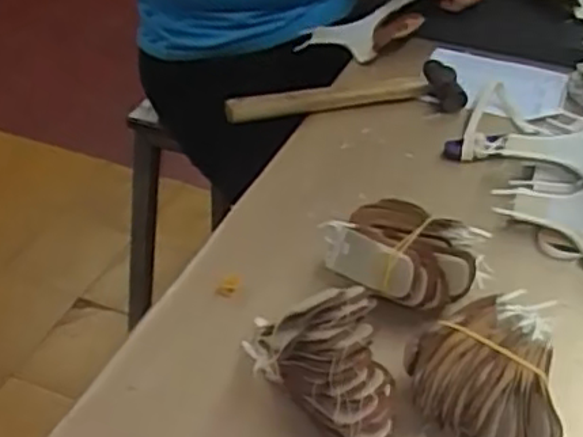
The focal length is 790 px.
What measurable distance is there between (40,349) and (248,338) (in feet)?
3.310

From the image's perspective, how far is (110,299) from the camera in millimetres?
1417

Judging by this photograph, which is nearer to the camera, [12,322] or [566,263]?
[566,263]

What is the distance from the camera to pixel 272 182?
0.641 metres

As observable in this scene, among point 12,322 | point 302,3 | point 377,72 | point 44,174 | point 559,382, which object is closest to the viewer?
point 559,382

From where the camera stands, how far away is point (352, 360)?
16.49 inches

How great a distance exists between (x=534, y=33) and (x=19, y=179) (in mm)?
1192

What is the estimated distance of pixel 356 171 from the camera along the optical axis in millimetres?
640

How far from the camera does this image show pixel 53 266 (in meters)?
1.500

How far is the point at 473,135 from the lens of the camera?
652 millimetres

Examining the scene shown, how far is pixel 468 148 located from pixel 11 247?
3.808ft

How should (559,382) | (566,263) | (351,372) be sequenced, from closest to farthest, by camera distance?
(351,372) → (559,382) → (566,263)

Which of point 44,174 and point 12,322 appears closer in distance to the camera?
point 12,322

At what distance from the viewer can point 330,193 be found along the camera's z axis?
0.625 metres

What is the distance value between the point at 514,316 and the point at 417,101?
298mm

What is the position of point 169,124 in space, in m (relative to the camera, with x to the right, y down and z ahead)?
(-0.153, -0.119, 1.005)

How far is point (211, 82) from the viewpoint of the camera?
2.823 feet

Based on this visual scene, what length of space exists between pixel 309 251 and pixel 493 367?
0.578ft

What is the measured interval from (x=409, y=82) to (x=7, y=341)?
3.356 feet

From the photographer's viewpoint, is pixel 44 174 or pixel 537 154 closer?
pixel 537 154

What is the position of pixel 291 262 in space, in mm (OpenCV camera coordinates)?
(0, 31, 565)

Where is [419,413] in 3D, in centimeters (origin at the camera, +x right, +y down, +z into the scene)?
(7.4, 11.3, 45.3)

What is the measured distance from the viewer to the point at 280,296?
541 millimetres
